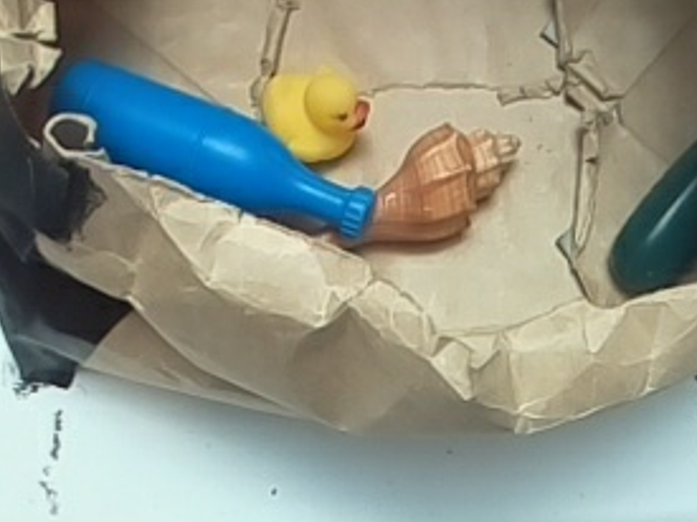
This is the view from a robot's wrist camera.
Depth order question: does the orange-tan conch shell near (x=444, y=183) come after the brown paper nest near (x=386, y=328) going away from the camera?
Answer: yep
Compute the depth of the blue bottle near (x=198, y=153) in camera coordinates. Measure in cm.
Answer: 28.3
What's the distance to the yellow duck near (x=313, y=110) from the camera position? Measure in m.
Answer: 0.298
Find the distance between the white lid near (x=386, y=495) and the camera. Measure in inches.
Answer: 11.0
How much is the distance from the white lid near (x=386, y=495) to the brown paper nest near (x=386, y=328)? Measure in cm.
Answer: 11.2
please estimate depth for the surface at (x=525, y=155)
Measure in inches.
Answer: 12.1
